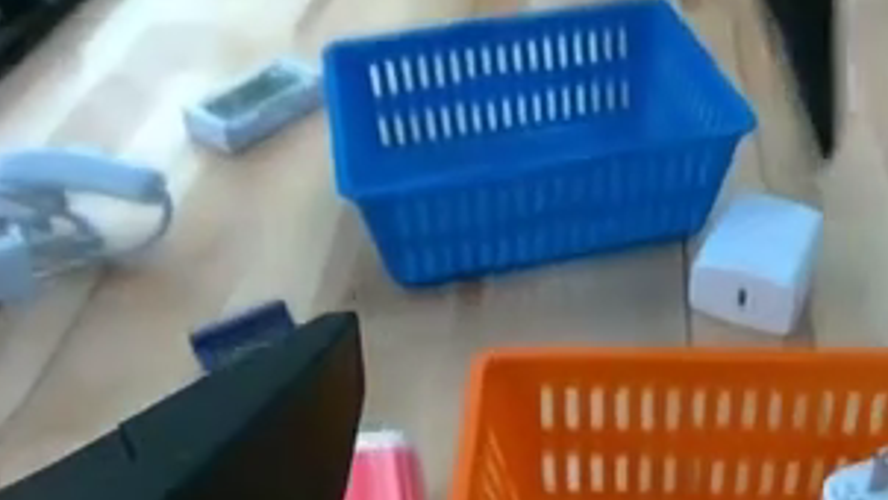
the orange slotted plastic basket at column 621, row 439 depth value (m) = 0.26
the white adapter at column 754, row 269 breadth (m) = 0.04
